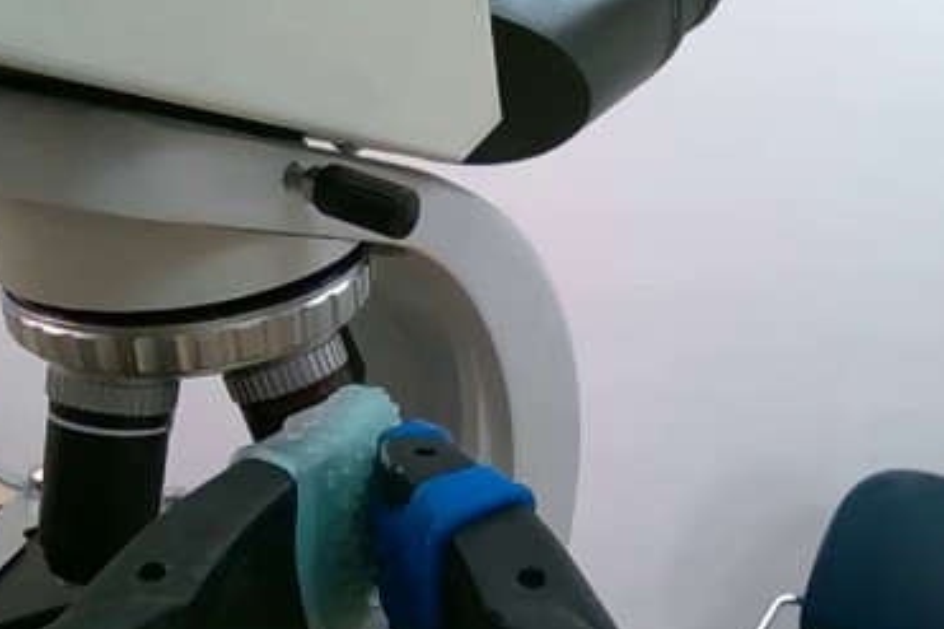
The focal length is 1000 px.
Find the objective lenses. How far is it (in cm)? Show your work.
Pixel: (108, 472)
Opposite edges: (45, 472), (161, 485)
Span in pixels = √((161 − 45)² + (485 − 472)²) = 117 px
Real span ≈ 2.1 cm
Distance = focal length × real span ÷ span in pixels = 1000 × 2.1 ÷ 117 = 17.9 cm
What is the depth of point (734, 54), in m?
1.03
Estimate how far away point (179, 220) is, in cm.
14.6
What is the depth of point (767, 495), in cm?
112.3
